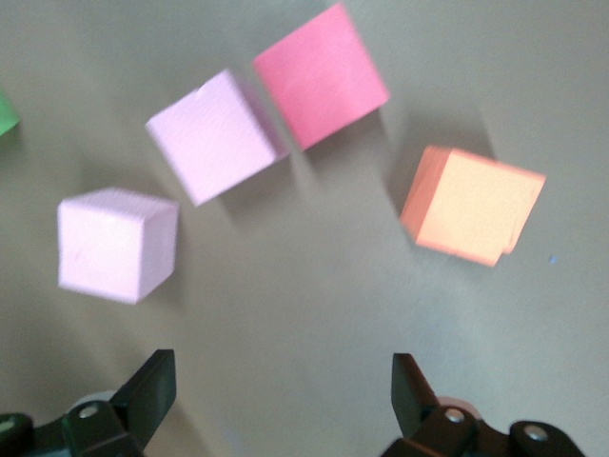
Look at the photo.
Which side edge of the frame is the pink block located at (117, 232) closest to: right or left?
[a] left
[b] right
a

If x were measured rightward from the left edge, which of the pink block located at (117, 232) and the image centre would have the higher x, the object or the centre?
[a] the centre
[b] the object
a

